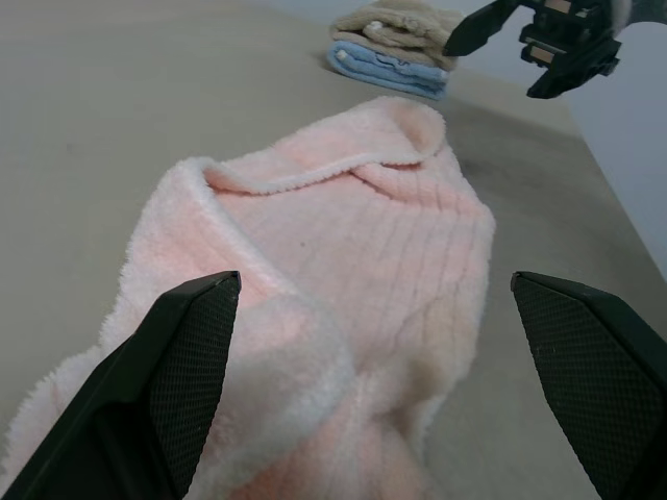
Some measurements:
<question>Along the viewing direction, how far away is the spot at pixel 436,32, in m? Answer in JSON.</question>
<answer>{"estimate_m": 0.453}</answer>
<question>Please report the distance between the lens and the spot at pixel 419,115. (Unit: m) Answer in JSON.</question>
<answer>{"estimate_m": 0.306}</answer>
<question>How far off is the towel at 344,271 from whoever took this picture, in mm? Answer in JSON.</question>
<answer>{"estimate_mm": 186}</answer>
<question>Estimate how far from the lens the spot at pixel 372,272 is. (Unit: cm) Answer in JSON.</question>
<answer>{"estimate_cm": 18.8}</answer>
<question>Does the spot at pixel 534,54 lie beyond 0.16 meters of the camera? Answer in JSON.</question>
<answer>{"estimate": true}</answer>
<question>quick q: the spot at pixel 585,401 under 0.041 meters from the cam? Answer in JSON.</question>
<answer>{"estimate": false}</answer>
